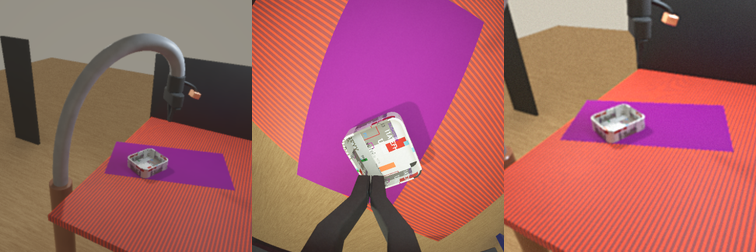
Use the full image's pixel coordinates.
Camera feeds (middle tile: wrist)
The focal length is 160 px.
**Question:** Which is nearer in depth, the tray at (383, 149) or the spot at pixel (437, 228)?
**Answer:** the tray at (383, 149)

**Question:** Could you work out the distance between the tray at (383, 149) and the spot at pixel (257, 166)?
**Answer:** 1.907 meters

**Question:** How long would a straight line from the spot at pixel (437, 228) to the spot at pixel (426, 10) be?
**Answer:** 0.630 meters

